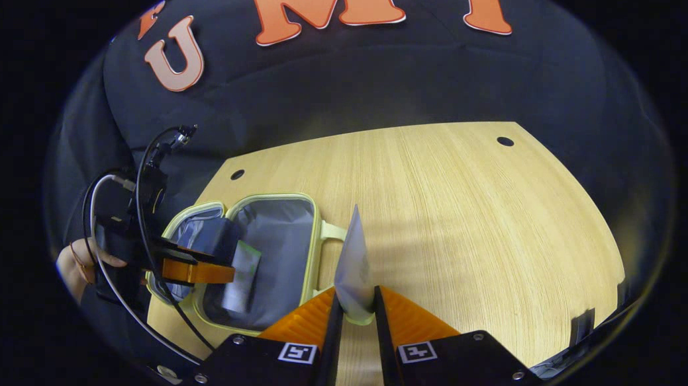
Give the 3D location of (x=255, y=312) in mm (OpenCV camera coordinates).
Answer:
(-155, 233, 290)

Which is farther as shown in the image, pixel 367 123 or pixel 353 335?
pixel 367 123

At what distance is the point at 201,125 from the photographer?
0.596 meters

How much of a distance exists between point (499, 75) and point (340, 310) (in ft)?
2.410

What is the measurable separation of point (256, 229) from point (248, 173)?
0.293 meters

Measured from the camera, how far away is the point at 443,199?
1.367ft

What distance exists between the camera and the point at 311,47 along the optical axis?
1.340 feet

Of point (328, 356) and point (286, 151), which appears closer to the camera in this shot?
point (328, 356)

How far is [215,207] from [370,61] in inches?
22.49

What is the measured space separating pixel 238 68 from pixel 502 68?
2.475ft

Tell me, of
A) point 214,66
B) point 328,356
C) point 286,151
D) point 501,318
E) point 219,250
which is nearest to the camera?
point 328,356

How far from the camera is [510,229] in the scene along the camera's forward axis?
0.317 meters

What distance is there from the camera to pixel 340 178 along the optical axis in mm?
539

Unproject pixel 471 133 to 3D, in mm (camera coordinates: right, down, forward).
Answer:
(400, -218, 566)

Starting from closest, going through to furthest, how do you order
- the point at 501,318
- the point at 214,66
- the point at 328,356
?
the point at 328,356, the point at 501,318, the point at 214,66

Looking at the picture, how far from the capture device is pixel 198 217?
47.3 centimetres

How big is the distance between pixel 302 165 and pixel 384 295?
1.790 feet

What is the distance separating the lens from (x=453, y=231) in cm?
35.6

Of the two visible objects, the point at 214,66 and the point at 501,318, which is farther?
the point at 214,66

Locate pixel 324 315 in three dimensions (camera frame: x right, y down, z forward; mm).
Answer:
(-12, 77, 99)

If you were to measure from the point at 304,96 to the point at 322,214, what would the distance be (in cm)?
38.1

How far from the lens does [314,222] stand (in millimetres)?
344

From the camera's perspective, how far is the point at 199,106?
0.528 meters
